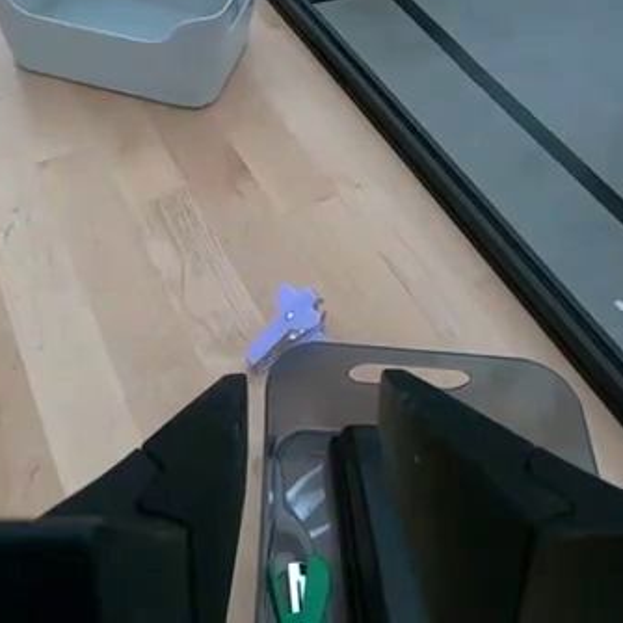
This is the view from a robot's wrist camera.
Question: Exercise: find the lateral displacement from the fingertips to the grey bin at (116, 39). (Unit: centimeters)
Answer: left by 11.1 cm

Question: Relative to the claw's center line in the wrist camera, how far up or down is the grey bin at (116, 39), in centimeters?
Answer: up by 7.4 cm

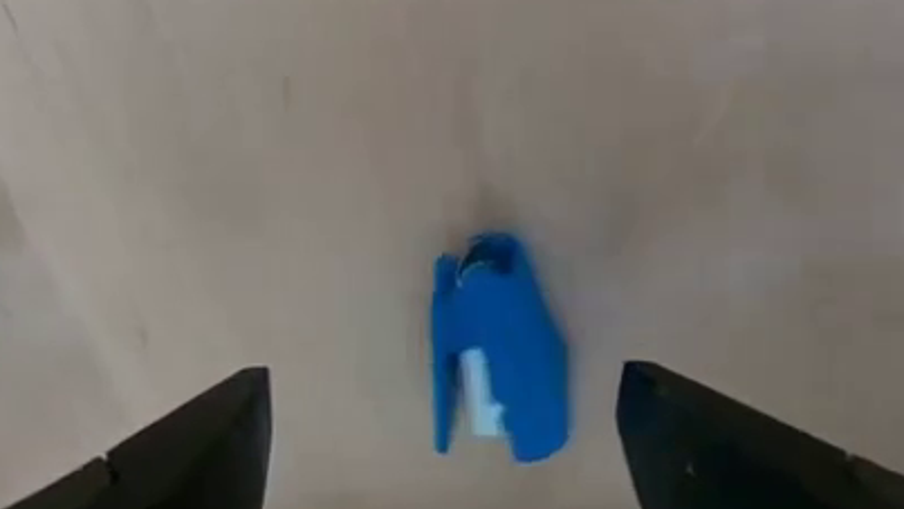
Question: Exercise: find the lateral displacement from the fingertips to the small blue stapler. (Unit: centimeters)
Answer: right by 1.0 cm

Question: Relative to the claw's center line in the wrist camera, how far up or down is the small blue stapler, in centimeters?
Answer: up by 0.1 cm

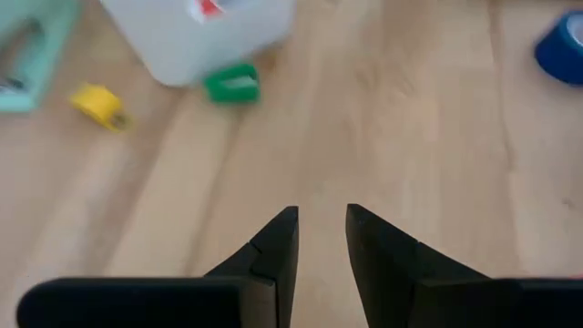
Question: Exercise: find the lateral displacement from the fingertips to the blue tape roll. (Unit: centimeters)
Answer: right by 19.8 cm

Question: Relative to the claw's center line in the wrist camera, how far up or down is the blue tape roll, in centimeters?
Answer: up by 6.3 cm

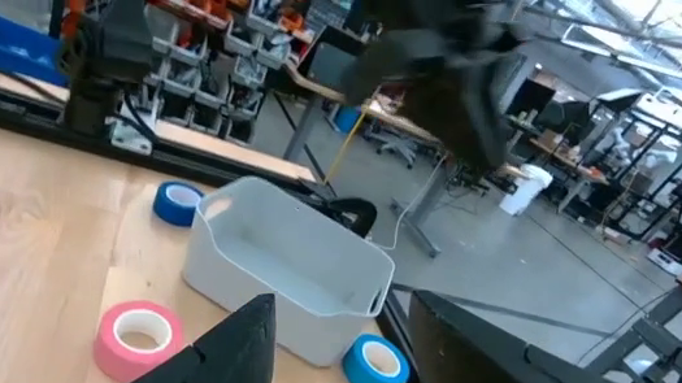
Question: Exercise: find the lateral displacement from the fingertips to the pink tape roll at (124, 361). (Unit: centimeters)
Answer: left by 13.6 cm

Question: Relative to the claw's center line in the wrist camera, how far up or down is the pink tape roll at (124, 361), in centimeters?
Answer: down by 13.0 cm

